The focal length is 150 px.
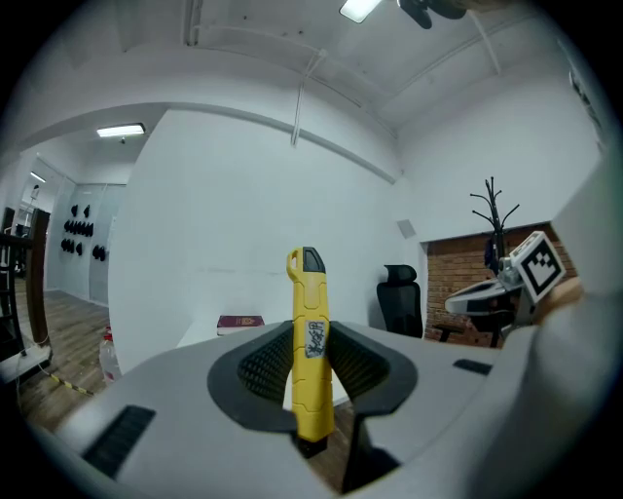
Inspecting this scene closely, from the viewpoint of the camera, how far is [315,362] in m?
0.10

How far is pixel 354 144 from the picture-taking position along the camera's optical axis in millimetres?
1263

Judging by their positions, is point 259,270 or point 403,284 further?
point 403,284

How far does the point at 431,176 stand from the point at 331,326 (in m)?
2.02

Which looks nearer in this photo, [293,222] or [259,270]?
[259,270]

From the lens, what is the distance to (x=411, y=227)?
1.41m

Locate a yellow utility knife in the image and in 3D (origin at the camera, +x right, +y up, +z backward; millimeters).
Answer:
[311,341], at (0, -71, -103)

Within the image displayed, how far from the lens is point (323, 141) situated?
1115 millimetres

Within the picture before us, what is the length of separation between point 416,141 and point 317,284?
2.42m

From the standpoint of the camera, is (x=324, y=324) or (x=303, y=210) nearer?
(x=324, y=324)

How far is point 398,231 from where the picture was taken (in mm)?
1505

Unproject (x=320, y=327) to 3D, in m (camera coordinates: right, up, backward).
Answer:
(0.007, -0.062, -0.107)

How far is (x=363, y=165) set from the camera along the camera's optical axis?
4.424 feet

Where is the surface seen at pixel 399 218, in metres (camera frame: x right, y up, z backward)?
(0.983, 0.342, -1.480)

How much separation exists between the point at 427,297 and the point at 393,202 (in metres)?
1.17

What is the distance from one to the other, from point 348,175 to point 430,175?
3.452 feet

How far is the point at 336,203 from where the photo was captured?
1.13 m

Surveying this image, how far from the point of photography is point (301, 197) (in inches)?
39.06
